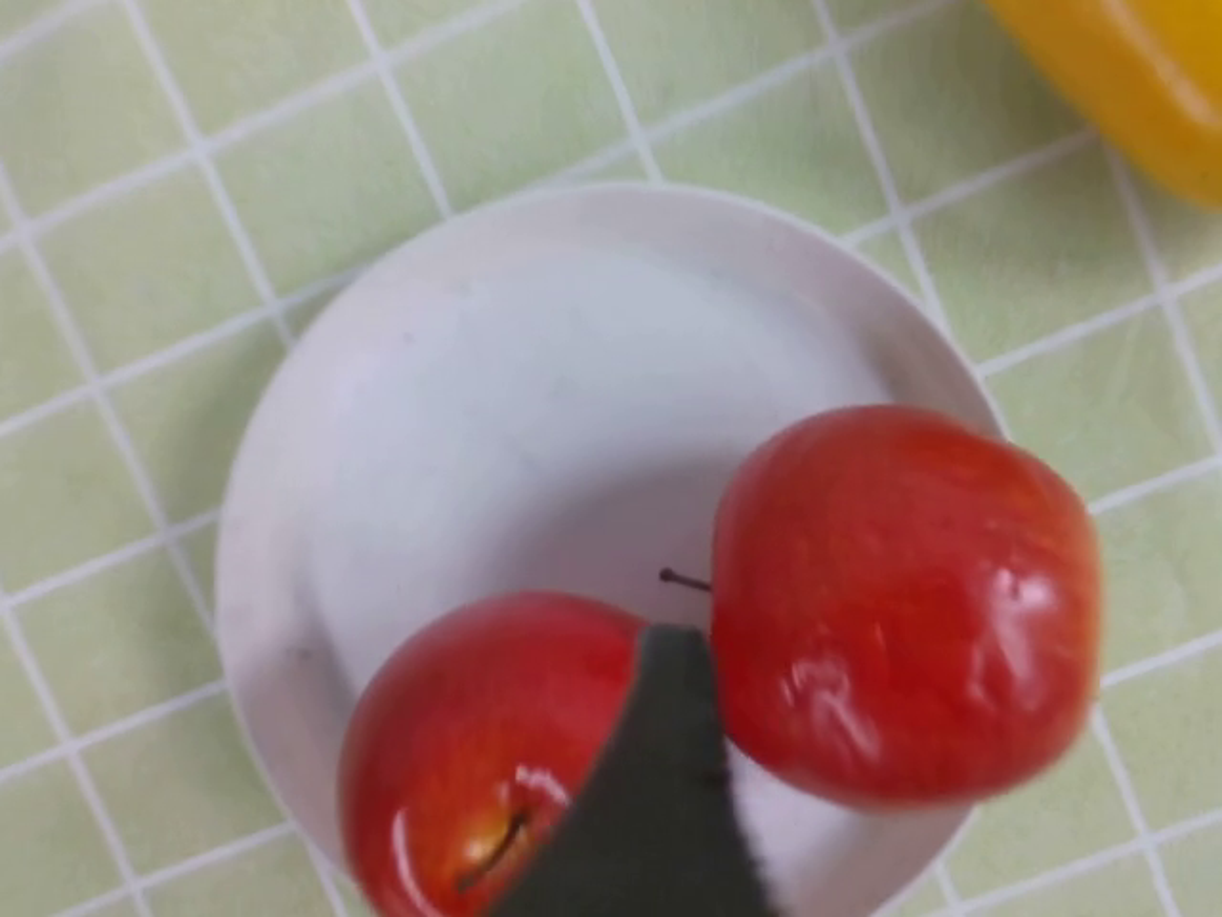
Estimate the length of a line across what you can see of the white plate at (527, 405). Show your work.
Real size: about 16.8 cm
Edges: (221, 651), (841, 248)
Size in the image = sqrt((841 - 221)^2 + (651 - 248)^2) = 739 px
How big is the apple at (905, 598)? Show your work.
Real size: about 6.8 cm
Edges: (905, 407), (905, 805)
Size in the image = 805 - 407 = 398 px
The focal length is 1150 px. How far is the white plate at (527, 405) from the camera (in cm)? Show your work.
Depth = focal length * real size / size in the image = 1150 * 16.8 / 739 = 26.1 cm
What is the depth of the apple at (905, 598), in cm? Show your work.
Depth = focal length * real size / size in the image = 1150 * 6.8 / 398 = 19.6 cm
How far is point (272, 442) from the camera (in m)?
0.265
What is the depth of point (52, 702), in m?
0.295
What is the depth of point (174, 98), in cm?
27.6
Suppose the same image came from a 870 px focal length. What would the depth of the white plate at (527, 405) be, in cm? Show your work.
Depth = focal length * real size / size in the image = 870 * 16.8 / 739 = 19.8 cm
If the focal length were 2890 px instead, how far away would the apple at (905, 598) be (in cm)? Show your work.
Depth = focal length * real size / size in the image = 2890 * 6.8 / 398 = 49.4 cm
